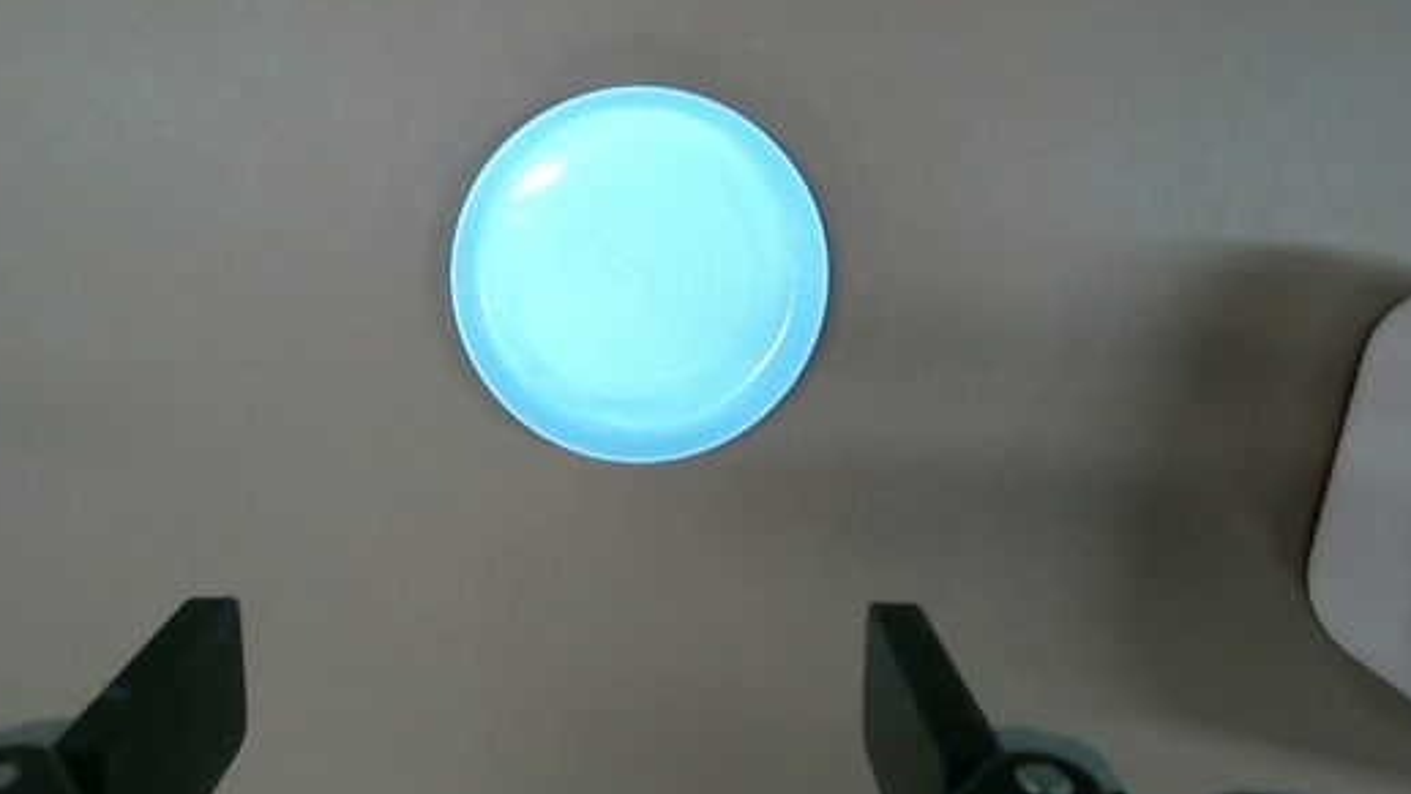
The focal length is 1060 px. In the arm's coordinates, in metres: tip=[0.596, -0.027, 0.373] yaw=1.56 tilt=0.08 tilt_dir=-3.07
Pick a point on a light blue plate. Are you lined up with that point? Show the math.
Light blue plate: pixel (639, 238)
Spot straight below the gripper: (606, 377)
Offset right in the picture ≈ 0.018 m
Offset up in the picture ≈ 0.070 m
Picture right, in the arm's axes = (cos(yaw), sin(yaw)) = (cos(1.56), sin(1.56)) = (0.011, 1.000)
Picture up, in the arm's axes = (-sin(yaw), cos(yaw)) = (-1.000, 0.011)
Move = offset right × picture right + offset up × picture up = 0.018 × (0.011, 1.000) + 0.070 × (-1.000, 0.011) = (-0.070, 0.019) m
New position = tip + move = (0.596, -0.027) + (-0.070, 0.019) = (0.526, -0.008) m
Distance to move = √((-0.070)² + 0.019²) = 0.073 m
Lined up (within 0.02 m)? 0.073 ≥ 0.02, so no
